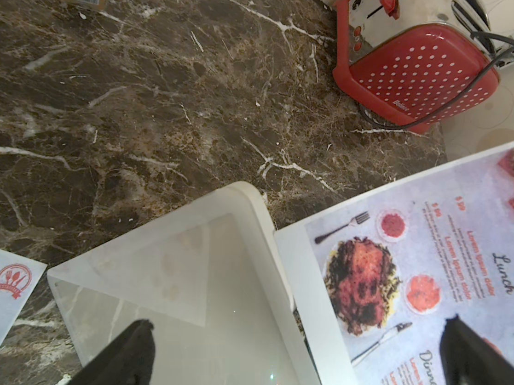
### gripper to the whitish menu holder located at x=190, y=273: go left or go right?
Left, that's it.

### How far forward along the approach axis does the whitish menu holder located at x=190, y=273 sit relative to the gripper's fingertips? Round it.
Still 0.05 m.

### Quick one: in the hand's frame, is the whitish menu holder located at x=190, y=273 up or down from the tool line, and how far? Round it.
You'd move 0.03 m down.

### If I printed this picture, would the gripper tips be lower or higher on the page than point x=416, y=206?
In the picture, the gripper tips appear lower than point x=416, y=206.

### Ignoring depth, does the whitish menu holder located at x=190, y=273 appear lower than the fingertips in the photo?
No.

